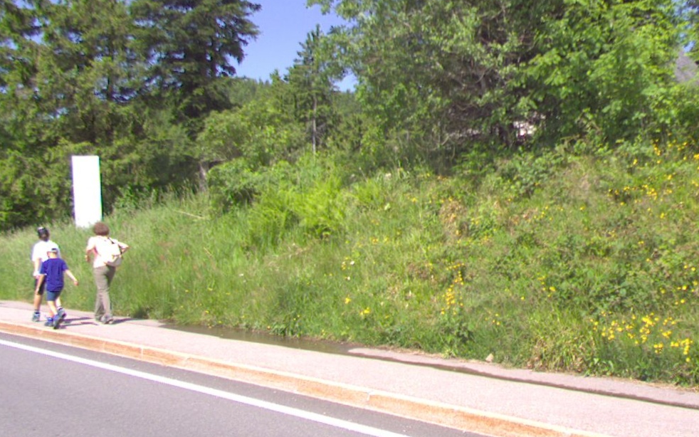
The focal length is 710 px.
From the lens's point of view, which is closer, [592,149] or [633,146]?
[633,146]

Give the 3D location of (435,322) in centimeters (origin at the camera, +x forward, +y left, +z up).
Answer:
(940, -117, -134)

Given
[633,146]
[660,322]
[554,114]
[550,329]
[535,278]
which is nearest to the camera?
[660,322]

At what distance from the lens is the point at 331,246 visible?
40.4 feet

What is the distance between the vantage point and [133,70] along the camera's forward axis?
33.9 meters

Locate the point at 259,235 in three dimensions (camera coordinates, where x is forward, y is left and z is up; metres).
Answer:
(13.38, 1.62, -0.31)

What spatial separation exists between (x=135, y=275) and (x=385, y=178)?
19.0 feet

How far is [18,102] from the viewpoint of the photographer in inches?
1301

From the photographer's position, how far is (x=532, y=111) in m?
11.8

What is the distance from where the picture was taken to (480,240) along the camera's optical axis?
10.6 m

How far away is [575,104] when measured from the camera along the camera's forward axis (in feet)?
35.9

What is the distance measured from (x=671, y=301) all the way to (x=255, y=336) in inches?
234

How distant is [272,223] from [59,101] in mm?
23085

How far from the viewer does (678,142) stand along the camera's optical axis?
991cm

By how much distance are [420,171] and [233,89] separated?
20.5 m

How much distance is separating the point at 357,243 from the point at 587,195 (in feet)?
12.9

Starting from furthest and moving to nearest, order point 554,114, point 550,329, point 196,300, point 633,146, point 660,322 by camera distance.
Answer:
1. point 196,300
2. point 554,114
3. point 633,146
4. point 550,329
5. point 660,322

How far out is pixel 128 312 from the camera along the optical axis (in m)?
14.2

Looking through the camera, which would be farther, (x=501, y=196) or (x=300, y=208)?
(x=300, y=208)

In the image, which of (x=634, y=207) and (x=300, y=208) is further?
(x=300, y=208)

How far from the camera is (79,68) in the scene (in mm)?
37838

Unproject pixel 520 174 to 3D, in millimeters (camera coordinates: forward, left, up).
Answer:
(10832, -2679, 666)

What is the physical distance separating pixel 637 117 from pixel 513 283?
3.14 metres
